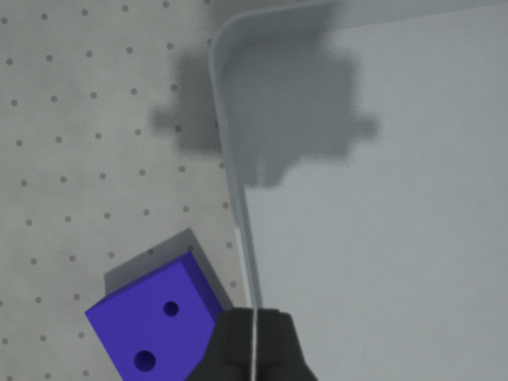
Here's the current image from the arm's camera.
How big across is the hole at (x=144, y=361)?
1.2 centimetres.
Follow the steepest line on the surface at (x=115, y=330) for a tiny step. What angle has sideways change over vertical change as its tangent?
90°.
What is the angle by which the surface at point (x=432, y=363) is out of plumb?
90°.
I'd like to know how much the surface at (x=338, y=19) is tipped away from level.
90°.
